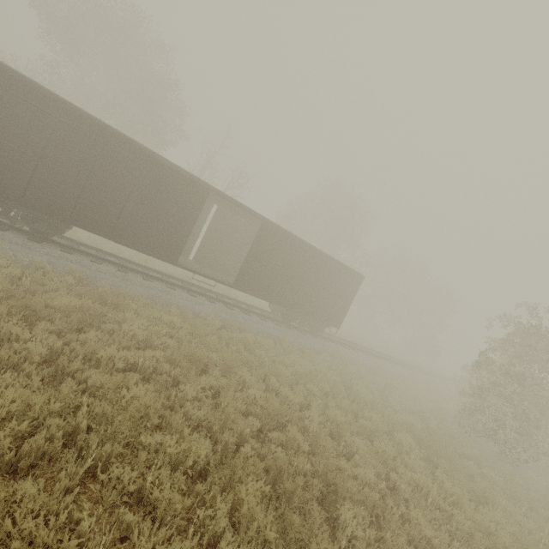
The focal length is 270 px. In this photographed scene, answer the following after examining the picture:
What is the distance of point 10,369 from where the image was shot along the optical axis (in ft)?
14.2

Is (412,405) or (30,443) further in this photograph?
(412,405)

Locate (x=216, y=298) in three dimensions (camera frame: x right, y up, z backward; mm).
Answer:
(-2932, -1194, -13898)

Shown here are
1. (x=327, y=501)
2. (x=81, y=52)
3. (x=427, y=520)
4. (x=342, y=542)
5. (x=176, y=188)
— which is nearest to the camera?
(x=342, y=542)

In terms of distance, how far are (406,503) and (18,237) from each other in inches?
539

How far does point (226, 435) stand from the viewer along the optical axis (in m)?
5.04

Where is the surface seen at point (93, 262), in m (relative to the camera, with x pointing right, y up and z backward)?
(-7.02, 0.45, -10.67)

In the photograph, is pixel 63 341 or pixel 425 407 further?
pixel 425 407

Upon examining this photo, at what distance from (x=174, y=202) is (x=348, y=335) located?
1928 cm

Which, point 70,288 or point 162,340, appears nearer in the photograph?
point 162,340

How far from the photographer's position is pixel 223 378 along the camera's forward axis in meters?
7.41

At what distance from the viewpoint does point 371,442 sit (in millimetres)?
8023

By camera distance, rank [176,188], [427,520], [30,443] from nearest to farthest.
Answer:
[30,443] → [427,520] → [176,188]

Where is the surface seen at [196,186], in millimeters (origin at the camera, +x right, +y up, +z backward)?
(-3212, 3599, -11234)

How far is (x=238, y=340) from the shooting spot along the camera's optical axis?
35.9 feet

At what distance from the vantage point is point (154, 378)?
244 inches

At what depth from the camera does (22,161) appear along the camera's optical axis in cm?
868

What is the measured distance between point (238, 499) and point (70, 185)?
10.5 meters

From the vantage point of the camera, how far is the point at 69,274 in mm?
9180
